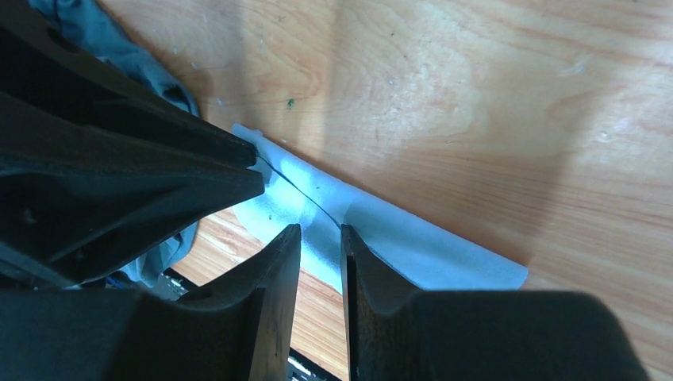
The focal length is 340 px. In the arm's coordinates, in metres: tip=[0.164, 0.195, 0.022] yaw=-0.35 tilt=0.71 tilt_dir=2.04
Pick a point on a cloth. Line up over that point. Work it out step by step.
Cloth: at (75, 16)
Going straight down, the gripper lands at: (327, 227)
Gap right in the image ≈ -0.161 m
Gap up in the image ≈ 0.091 m
Image right, in the arm's axes = (cos(yaw), sin(yaw)) = (cos(-0.35), sin(-0.35)) = (0.939, -0.343)
Image up, in the arm's axes = (-sin(yaw), cos(yaw)) = (0.343, 0.939)
Move = gap right · image right + gap up · image up = -0.161 · (0.939, -0.343) + 0.091 · (0.343, 0.939) = (-0.120, 0.141) m
Goal = tip + move = (0.164, 0.195) + (-0.120, 0.141) = (0.044, 0.336) m
Length of the move = √((-0.120)² + 0.141²) = 0.185 m
Lined up before the move (within 0.02 m)? 0.185 ≥ 0.02, so no
